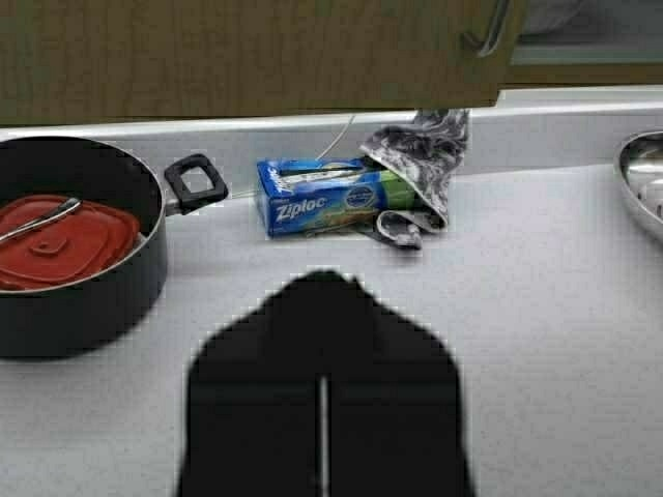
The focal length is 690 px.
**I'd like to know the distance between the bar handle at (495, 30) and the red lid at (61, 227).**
approximately 0.513 meters

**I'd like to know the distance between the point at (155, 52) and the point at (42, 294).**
approximately 0.290 meters

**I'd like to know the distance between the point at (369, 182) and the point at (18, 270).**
approximately 0.378 meters

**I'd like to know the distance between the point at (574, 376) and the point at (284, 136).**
approximately 0.412 meters

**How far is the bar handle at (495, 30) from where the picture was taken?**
approximately 0.405 meters

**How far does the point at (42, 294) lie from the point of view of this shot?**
approximately 0.573 meters

